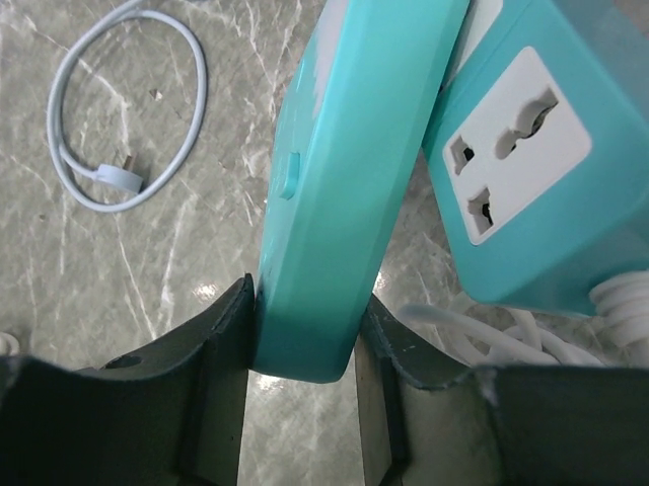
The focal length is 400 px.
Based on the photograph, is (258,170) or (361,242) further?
(258,170)

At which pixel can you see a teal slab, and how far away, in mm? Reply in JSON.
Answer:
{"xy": [346, 181], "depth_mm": 109}

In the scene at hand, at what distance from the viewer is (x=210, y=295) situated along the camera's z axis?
12.83 inches

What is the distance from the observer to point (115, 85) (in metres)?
0.390

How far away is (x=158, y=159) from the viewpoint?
0.360 meters

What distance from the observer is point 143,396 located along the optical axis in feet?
0.163

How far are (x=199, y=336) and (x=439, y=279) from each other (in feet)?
0.673

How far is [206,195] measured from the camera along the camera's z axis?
1.110 feet

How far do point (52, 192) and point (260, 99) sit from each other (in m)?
0.246

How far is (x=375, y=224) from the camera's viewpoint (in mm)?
113

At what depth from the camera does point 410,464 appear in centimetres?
6.1

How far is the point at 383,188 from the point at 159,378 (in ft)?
0.243

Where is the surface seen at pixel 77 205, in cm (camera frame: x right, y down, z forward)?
(-24.3, -4.0, 38.9)

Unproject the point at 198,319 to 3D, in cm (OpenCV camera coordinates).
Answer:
(-3.3, 2.0, 10.4)

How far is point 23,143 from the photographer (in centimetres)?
42.7

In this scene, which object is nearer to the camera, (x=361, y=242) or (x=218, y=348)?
(x=218, y=348)

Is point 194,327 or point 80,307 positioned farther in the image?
point 80,307

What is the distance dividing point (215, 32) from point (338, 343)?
0.336 metres

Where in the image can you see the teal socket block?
[517,181]
